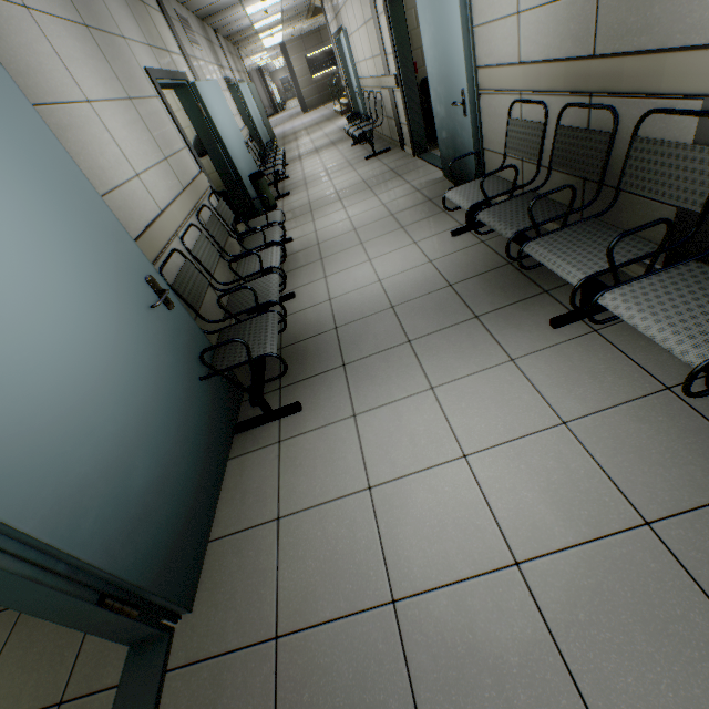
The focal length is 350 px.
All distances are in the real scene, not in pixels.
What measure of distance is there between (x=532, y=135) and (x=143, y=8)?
4960mm

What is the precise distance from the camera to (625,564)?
1.26 meters

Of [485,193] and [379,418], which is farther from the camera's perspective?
[485,193]

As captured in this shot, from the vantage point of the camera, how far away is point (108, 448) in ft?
4.66

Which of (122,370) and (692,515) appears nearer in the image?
(692,515)

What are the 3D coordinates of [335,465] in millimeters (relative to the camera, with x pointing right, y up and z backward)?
(-107, -614, -1956)

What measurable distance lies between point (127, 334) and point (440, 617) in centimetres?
181

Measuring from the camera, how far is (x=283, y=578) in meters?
1.60

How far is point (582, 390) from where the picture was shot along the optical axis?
71.4 inches

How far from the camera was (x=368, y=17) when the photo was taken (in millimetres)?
5977

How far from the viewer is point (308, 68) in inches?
777

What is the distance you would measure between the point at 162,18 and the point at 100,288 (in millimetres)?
5772

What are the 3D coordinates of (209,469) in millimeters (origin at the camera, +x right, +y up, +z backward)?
(-816, -648, -2002)

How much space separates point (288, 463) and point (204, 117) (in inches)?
220

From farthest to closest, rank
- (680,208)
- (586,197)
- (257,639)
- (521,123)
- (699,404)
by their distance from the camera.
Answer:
(521,123) > (586,197) > (680,208) > (699,404) > (257,639)

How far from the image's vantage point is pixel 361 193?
5.57 m

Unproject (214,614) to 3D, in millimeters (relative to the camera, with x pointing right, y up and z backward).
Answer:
(-624, -1156, -1578)

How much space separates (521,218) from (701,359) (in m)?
1.46

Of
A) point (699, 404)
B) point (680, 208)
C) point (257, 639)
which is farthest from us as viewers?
point (680, 208)

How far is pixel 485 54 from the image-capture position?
3055 millimetres

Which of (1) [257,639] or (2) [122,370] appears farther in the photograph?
(2) [122,370]

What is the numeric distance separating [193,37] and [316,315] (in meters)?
6.92

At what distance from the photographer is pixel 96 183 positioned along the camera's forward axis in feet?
7.17
